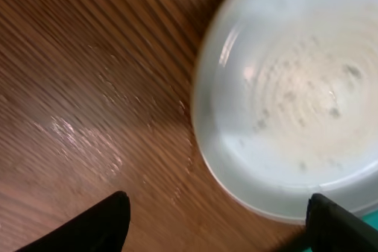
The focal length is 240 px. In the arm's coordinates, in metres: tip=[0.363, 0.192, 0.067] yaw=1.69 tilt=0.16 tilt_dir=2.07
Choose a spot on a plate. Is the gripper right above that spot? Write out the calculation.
Plate: at (322, 95)
Going straight down, the gripper lands at: (202, 127)
Offset right in the picture ≈ 0.083 m
Offset up in the picture ≈ 0.018 m
Picture right, in the arm's axes = (cos(yaw), sin(yaw)) = (cos(1.69), sin(1.69)) = (-0.119, 0.993)
Picture up, in the arm's axes = (-sin(yaw), cos(yaw)) = (-0.993, -0.119)
Move = offset right × picture right + offset up × picture up = 0.083 × (-0.119, 0.993) + 0.018 × (-0.993, -0.119) = (-0.028, 0.080) m
New position = tip + move = (0.363, 0.192) + (-0.028, 0.080) = (0.335, 0.272) m
Distance to move = √((-0.028)² + 0.080²) = 0.085 m
Lined up (within 0.02 m)? 0.085 ≥ 0.02, so no
